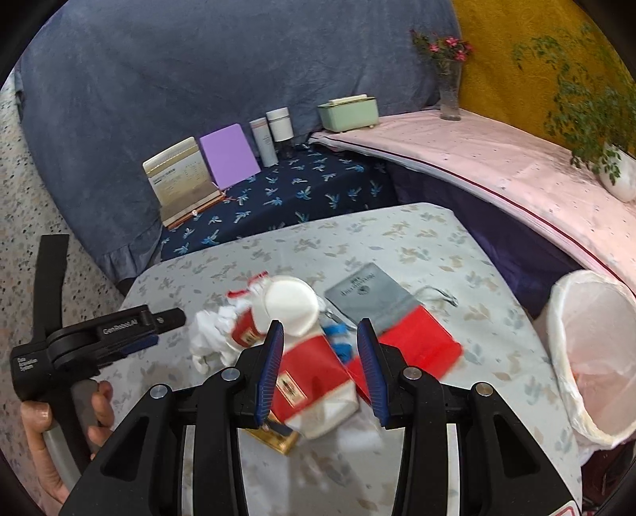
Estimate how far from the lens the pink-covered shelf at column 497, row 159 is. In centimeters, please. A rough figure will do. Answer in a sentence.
Relative to the camera, the pink-covered shelf at column 497, row 159 sits at a depth of 44 cm.
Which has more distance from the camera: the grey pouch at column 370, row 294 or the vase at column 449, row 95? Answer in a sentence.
In this photo, of the vase at column 449, row 95 and the grey pouch at column 370, row 294, the more distant one is the vase.
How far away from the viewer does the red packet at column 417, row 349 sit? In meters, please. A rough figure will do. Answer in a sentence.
From the viewpoint of this photo, the red packet at column 417, row 349 is 0.18 m away.
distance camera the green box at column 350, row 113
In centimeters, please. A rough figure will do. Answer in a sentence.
From the viewpoint of this photo, the green box at column 350, row 113 is 72 cm away.
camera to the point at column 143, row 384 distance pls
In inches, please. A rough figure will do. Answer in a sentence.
The camera sees the point at column 143, row 384 at a depth of 10 in.
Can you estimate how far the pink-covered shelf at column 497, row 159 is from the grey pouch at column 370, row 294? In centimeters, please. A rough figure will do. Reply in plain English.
Straight-line distance, the grey pouch at column 370, row 294 to the pink-covered shelf at column 497, row 159: 50 cm.
